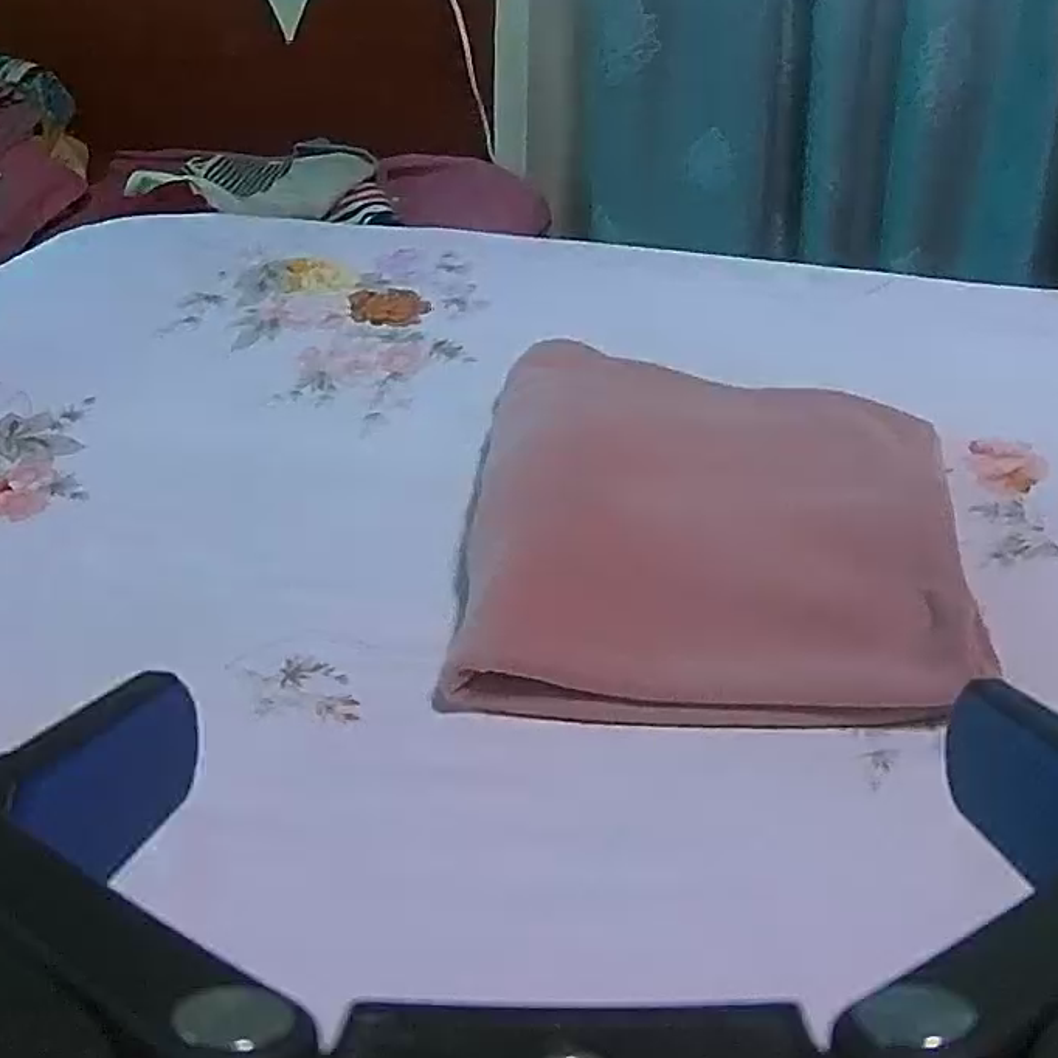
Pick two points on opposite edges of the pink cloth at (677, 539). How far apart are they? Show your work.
True size ≈ 24.8 cm
Opposite edges: (465, 521), (963, 564)
Apparent size = √((963 - 465)² + (564 - 521)²) = 500 px
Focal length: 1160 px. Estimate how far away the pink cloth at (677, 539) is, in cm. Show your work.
Depth = focal length × true size / apparent size = 1160 × 24.8 / 500 = 57.5 cm
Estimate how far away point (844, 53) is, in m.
1.516
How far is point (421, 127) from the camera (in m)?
1.661
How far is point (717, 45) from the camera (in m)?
1.526
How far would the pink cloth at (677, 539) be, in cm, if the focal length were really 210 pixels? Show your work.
Depth = focal length × true size / apparent size = 210 × 24.8 / 500 = 10.4 cm
